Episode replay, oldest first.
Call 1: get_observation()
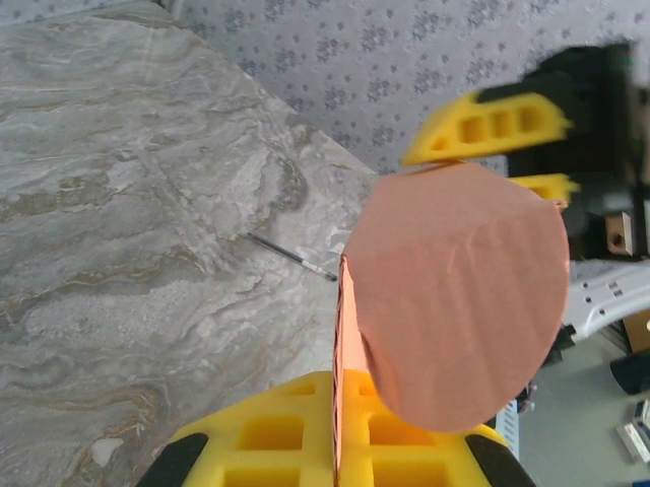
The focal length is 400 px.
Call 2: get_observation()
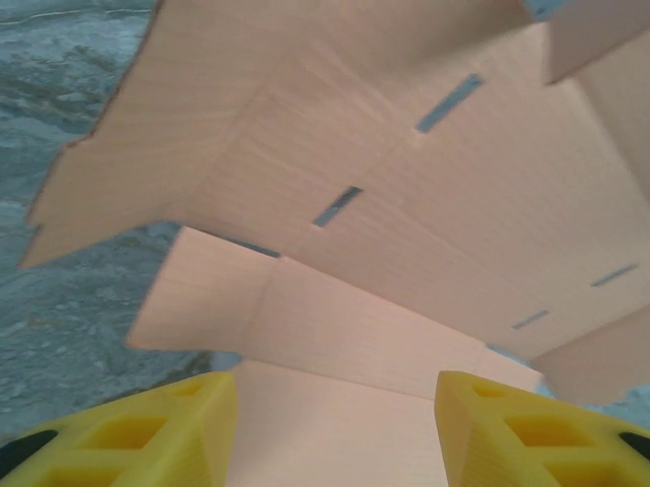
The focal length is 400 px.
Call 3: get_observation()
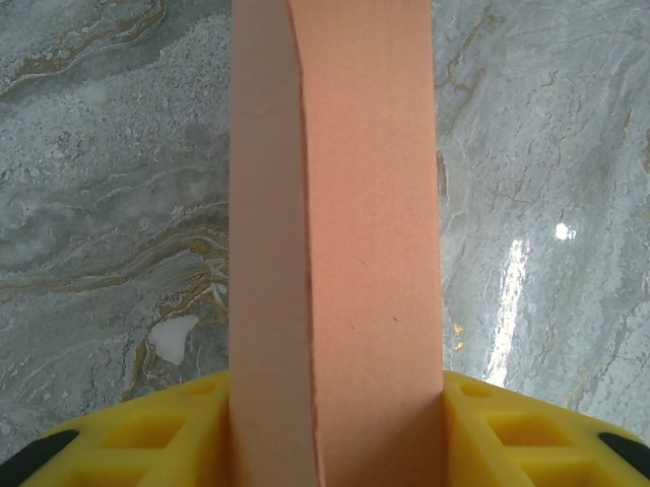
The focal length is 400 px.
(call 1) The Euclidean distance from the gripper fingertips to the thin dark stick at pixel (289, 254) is 16.9 inches.
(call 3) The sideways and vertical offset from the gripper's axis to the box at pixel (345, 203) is 0.1 inches right and 1.8 inches up.
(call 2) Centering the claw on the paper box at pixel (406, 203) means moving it 0.9 inches right and 1.0 inches up.
